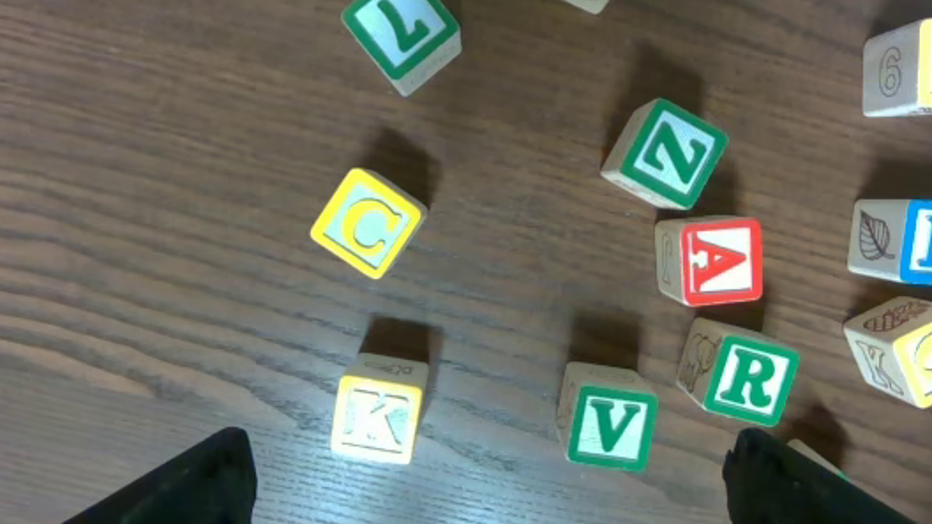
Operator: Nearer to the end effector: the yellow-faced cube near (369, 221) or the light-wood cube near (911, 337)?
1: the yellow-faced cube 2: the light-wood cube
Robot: 1
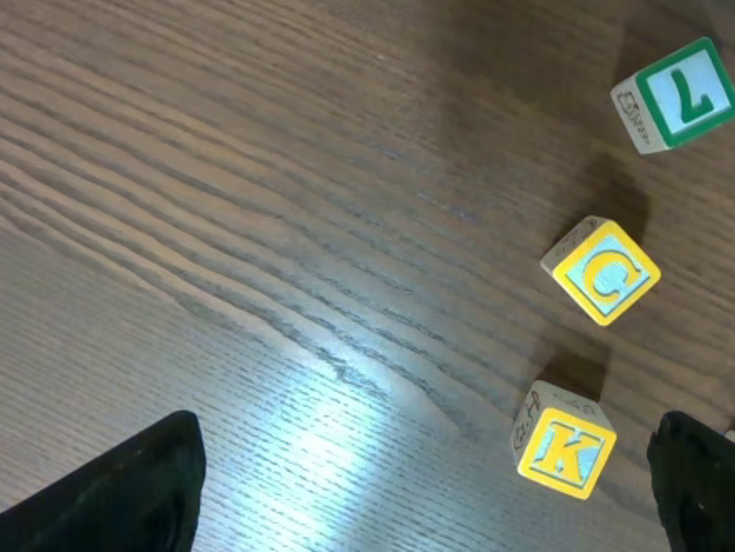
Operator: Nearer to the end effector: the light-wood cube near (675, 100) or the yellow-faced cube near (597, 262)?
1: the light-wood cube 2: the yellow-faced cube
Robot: 2
